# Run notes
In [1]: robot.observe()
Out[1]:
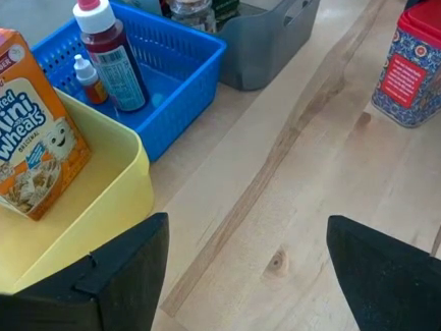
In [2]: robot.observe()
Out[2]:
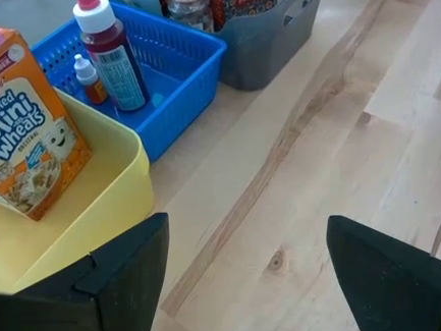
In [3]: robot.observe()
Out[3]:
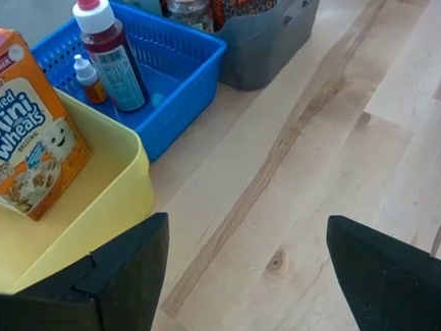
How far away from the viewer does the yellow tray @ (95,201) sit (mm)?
The yellow tray @ (95,201) sits about 181 mm away.

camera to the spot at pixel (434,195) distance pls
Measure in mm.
It's roughly 236 mm from the lens.

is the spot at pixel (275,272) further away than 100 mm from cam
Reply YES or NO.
YES.

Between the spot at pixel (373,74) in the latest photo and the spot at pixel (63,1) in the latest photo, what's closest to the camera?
The nearer one is the spot at pixel (373,74) in the latest photo.

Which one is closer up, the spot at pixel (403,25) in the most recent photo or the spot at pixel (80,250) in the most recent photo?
The spot at pixel (80,250) in the most recent photo is closest.

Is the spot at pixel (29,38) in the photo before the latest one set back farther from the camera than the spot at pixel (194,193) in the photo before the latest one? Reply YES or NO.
YES.

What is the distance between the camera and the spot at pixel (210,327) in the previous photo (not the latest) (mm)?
Depth: 203 mm.

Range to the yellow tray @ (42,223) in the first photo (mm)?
I'd estimate 253 mm.

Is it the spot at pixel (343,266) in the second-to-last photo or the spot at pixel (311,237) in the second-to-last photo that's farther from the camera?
The spot at pixel (311,237) in the second-to-last photo, by depth.

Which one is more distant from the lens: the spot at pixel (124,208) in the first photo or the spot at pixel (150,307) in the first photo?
The spot at pixel (124,208) in the first photo is further.

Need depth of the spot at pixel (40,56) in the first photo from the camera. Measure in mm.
Approximately 290 mm.

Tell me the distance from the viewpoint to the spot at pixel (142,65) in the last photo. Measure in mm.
Around 343 mm.

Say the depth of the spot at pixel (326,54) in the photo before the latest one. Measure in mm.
Around 329 mm.

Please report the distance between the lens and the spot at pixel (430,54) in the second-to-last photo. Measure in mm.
The spot at pixel (430,54) in the second-to-last photo sits about 315 mm away.

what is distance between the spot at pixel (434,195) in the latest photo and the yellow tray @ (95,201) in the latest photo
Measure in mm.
I get 229 mm.

